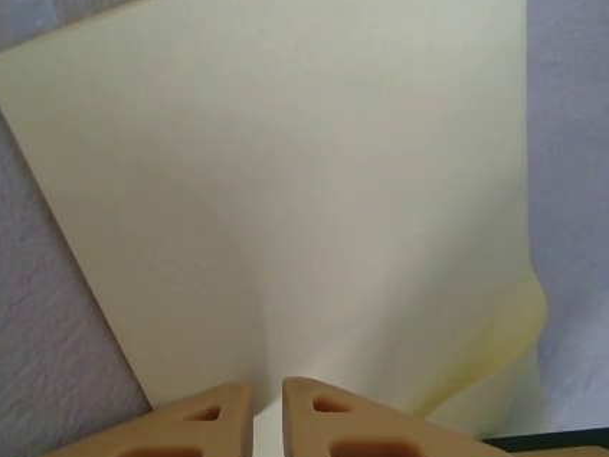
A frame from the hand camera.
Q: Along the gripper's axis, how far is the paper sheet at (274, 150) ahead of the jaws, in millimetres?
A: 8
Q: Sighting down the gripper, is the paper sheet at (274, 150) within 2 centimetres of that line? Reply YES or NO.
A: NO.
